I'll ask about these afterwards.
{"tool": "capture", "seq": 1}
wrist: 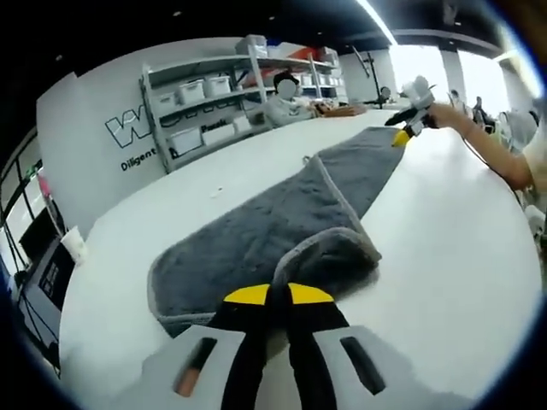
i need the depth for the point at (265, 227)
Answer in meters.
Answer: 0.209 meters
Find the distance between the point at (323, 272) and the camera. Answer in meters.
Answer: 0.136 meters
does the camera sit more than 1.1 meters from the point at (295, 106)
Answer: Yes
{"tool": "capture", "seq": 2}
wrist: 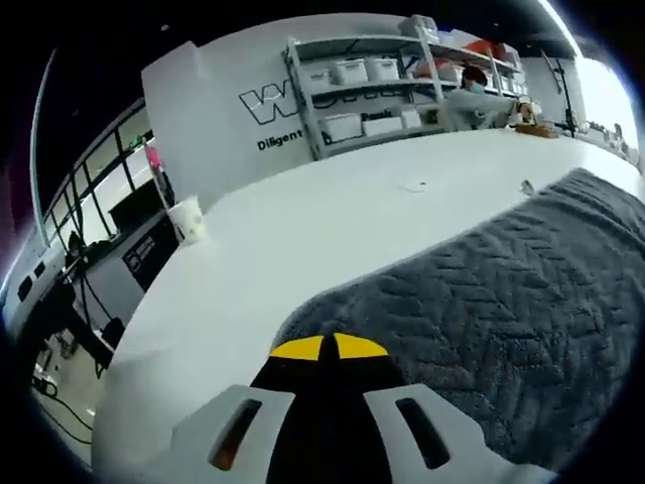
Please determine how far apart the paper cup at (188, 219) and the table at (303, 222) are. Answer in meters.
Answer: 0.248 meters
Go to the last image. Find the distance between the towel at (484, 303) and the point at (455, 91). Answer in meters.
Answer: 1.746 meters
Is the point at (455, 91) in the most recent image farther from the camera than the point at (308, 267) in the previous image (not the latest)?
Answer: Yes
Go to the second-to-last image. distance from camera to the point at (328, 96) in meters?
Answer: 4.151 meters
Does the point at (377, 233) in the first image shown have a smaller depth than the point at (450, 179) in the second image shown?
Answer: Yes
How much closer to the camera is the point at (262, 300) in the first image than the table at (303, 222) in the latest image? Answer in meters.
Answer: 0.220 meters
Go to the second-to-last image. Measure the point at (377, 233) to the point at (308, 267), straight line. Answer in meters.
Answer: 0.090 meters
